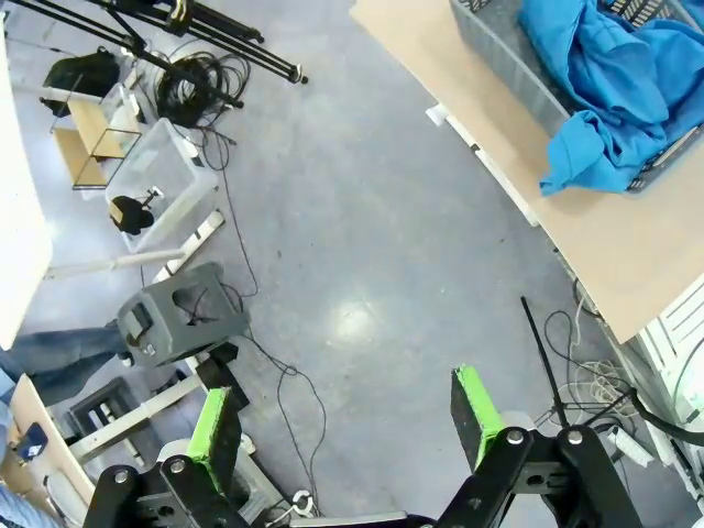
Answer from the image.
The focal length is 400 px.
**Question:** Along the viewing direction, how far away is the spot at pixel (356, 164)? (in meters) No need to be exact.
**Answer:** The camera is 1.41 meters from the spot at pixel (356, 164).

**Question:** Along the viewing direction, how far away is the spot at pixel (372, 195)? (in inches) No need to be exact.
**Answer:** It's roughly 55 inches from the lens.

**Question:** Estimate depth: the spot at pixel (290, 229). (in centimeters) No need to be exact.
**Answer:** It's 152 centimeters away.

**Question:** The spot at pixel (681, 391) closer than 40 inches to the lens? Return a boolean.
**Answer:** True

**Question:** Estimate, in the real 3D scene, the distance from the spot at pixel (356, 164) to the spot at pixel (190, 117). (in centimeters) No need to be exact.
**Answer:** About 80 centimeters.

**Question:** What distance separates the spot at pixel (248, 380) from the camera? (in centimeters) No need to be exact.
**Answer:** 169 centimeters or so.

